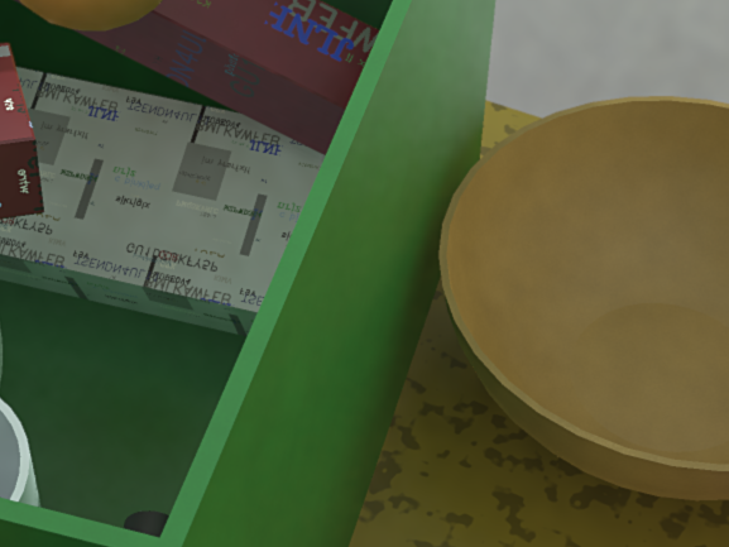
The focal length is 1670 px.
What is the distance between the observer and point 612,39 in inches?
46.81

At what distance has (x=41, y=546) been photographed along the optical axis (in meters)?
0.392

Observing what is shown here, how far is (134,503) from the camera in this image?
65.3cm

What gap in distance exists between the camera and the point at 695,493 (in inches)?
23.86

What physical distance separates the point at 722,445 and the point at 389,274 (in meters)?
0.171

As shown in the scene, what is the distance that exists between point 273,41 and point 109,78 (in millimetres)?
172

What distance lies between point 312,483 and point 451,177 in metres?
0.208

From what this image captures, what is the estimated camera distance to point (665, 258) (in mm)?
736

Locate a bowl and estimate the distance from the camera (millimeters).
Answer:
[670,293], 731 millimeters

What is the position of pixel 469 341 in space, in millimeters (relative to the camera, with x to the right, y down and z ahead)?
(39, 25, 622)

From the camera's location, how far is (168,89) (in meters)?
0.806

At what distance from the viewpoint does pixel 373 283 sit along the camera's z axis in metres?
0.567

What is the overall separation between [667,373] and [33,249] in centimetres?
26.9

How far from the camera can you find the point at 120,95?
71.4cm

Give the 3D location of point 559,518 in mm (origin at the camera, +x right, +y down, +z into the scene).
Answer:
(76, 96, 656)
